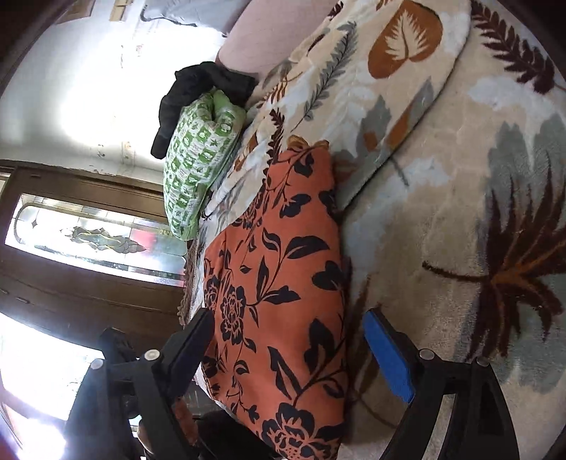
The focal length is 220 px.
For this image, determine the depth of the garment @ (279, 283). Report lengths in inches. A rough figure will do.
6 in
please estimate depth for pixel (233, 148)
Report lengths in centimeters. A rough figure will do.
55 cm
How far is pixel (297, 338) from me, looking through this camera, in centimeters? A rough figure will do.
13 cm
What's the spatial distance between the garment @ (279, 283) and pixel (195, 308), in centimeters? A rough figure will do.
55 cm
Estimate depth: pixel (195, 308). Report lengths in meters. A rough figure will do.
0.61 m
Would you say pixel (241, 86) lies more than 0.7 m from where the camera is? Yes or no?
No
